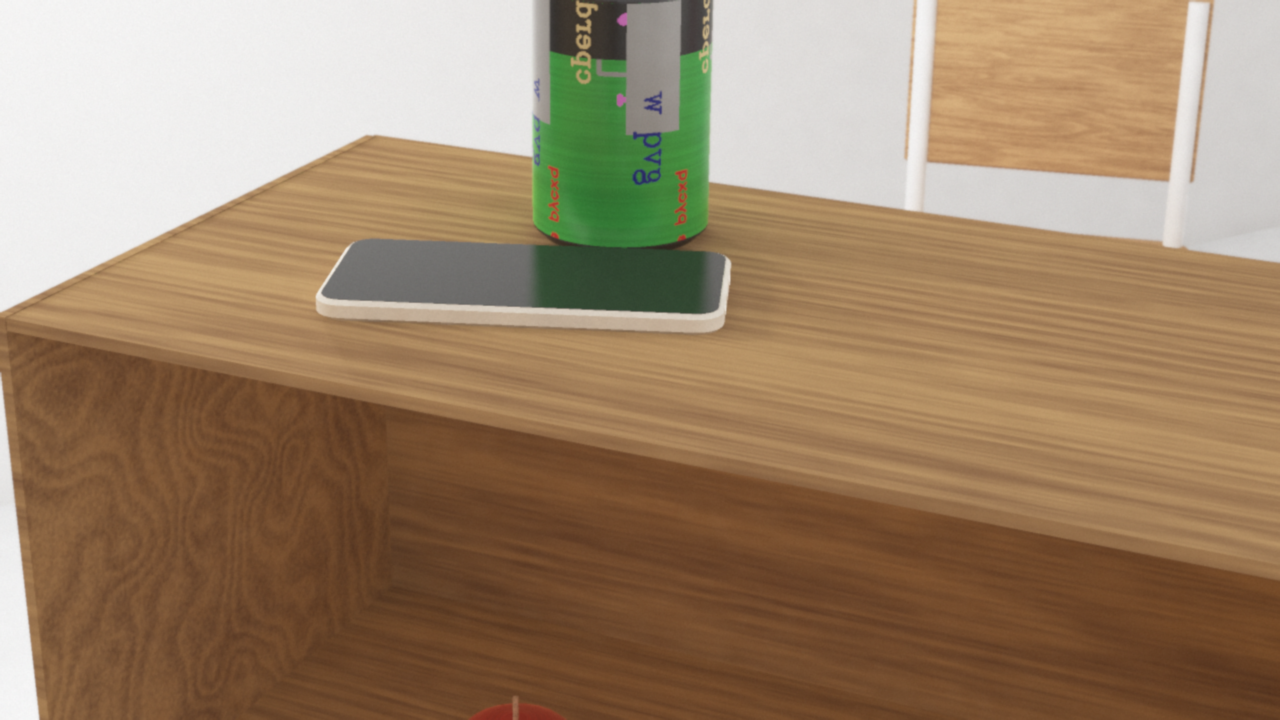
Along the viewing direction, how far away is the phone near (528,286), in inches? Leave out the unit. 31.9
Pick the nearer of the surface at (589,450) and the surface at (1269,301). surface at (1269,301)
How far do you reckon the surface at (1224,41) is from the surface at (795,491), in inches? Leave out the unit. 143.1
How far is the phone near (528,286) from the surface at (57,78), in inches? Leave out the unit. 97.9
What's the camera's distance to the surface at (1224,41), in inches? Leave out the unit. 172.3
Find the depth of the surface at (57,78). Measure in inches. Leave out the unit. 123.2
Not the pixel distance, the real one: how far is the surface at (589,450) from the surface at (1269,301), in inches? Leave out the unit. 13.7
